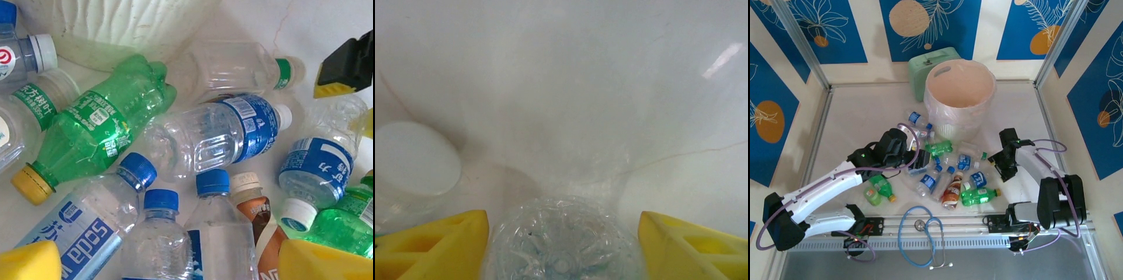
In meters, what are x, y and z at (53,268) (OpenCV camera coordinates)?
(-0.039, 0.038, 0.087)

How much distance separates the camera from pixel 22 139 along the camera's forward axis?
215mm

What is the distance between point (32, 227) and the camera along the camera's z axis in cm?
24.0

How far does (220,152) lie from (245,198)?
0.185 feet

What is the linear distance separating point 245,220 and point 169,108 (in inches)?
4.98

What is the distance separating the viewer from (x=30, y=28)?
10.82 inches

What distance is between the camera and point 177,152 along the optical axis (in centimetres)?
25.6

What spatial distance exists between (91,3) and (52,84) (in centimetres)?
7.3

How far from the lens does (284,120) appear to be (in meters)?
0.329

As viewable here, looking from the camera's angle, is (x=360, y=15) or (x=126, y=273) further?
(x=360, y=15)

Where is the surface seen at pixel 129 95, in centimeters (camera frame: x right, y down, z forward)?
(-4.7, -3.6, 25.1)

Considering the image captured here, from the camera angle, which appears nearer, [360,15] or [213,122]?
[213,122]

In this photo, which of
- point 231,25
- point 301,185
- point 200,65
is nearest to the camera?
point 200,65

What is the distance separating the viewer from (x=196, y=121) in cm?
26.9

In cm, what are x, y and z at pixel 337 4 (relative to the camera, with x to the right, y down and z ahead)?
(24.2, -21.6, 50.7)

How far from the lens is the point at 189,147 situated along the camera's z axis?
25.6 cm

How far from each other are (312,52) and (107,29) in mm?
315

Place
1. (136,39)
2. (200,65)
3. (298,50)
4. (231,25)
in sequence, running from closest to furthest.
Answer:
1. (136,39)
2. (200,65)
3. (231,25)
4. (298,50)

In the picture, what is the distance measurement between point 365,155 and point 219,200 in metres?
0.257

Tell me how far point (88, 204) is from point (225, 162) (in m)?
0.126

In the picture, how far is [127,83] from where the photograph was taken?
257mm

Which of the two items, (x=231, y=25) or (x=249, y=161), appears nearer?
(x=249, y=161)

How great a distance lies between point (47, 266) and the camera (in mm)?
83
